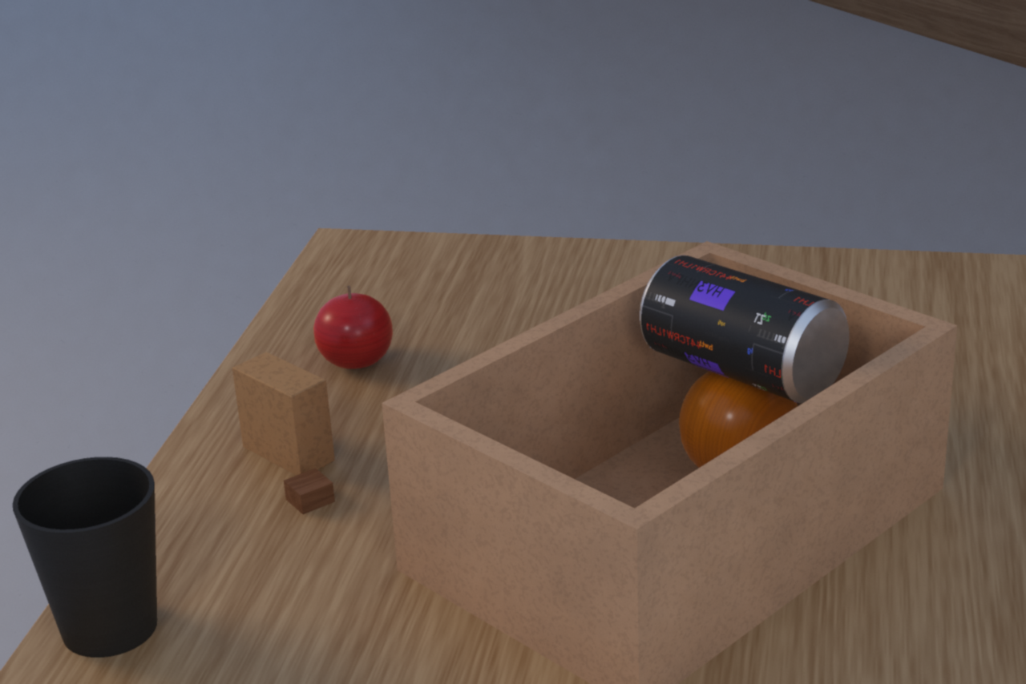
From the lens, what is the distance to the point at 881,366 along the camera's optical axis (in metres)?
1.00

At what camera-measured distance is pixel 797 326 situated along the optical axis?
100.5 centimetres

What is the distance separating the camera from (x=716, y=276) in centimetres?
105.9

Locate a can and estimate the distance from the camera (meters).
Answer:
(745,327), 1.025 meters

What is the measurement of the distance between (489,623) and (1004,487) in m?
0.36

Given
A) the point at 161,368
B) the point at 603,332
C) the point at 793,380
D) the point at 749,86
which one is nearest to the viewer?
the point at 793,380

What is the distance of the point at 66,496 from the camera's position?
3.273ft

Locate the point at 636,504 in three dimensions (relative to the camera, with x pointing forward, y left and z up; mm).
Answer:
(1096, -80, -106)

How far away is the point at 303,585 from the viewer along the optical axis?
103.8 centimetres

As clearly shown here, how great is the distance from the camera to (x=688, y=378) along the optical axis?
118.6 centimetres

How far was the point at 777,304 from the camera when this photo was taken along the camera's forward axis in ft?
3.35

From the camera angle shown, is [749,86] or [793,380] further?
[749,86]

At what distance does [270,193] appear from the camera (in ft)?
10.86

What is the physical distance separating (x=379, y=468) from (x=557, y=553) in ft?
0.87

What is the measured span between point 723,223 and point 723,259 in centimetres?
195.6

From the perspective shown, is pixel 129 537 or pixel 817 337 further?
pixel 817 337

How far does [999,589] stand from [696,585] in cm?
20.6

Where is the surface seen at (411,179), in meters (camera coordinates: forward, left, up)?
(3.340, 0.201, 0.322)
